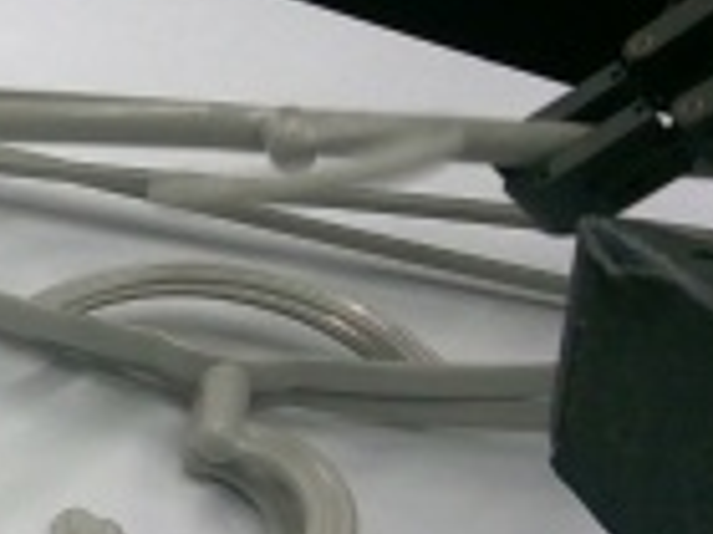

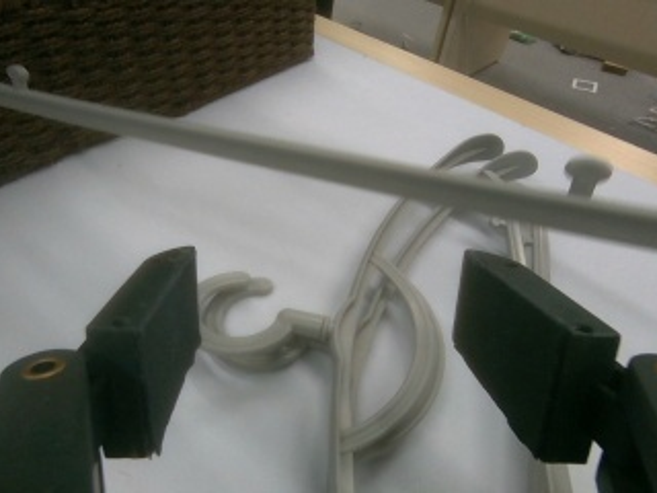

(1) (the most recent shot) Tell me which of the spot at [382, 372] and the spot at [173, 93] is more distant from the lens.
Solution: The spot at [173, 93]
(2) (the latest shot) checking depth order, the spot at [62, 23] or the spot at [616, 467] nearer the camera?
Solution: The spot at [616, 467]
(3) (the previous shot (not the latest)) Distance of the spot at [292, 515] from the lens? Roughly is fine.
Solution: 28 cm
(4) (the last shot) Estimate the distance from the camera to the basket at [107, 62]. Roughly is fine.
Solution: 33 cm
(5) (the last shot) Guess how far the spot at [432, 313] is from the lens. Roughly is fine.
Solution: 26 cm
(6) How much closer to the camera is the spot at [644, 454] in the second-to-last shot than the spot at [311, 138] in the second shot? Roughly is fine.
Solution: 30 cm
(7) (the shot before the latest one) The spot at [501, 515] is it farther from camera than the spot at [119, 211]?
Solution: Nope
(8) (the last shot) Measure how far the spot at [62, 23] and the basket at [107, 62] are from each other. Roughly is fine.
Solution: 4 cm
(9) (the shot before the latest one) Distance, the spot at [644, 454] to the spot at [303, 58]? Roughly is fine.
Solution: 51 cm
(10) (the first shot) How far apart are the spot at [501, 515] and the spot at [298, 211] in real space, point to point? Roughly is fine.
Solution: 16 cm
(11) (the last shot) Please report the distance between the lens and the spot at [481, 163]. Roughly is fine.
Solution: 40 cm
